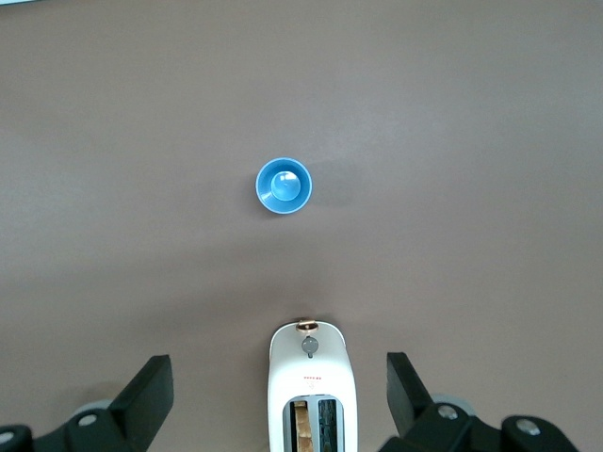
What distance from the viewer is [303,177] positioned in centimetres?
59.5

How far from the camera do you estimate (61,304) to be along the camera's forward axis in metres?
0.665

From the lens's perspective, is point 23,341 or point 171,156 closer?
point 171,156

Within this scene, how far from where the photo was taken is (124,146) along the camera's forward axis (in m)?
0.626

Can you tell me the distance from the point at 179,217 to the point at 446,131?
486 mm

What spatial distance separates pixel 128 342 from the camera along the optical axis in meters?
0.672

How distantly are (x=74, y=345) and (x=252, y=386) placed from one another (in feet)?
1.120

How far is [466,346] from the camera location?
0.674 meters

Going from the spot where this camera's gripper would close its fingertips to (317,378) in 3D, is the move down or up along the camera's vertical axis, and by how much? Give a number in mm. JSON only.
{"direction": "down", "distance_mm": 158}

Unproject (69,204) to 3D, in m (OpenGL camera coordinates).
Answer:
(-0.415, 0.040, -0.640)

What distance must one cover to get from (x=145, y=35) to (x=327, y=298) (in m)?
0.546

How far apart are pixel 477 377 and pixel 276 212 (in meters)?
0.490

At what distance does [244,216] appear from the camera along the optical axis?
2.106ft

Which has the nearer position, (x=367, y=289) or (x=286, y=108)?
(x=286, y=108)

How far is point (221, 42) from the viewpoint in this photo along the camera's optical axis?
23.79 inches

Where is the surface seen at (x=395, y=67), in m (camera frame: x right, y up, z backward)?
(0.153, 0.269, -0.609)

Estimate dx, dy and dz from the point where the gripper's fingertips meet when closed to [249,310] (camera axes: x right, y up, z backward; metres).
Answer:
(-0.089, -0.091, -0.500)

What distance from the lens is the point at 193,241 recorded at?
647 mm

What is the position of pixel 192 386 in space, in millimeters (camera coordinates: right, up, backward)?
(-210, -300, -684)

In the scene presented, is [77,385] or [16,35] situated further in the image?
[77,385]

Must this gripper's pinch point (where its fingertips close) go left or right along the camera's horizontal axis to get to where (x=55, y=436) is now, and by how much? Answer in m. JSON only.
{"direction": "left", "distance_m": 0.062}

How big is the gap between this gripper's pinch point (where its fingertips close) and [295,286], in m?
0.497

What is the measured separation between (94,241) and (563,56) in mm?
872

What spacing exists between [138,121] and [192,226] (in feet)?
0.661

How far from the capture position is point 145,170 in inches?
24.87
